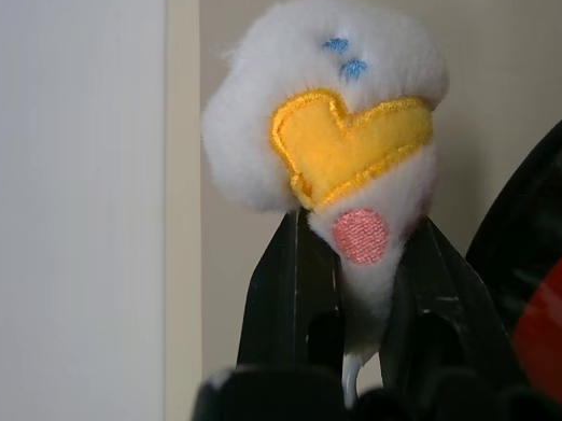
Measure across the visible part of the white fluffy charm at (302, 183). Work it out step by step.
Actual span ≈ 4.0 cm
Opposite edges: (205, 149), (415, 223)
Span in pixels = sqrt((415 - 205)^2 + (223 - 149)^2) = 223 px
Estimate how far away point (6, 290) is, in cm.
52.2
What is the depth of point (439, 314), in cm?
5.9
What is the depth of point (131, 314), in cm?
57.1
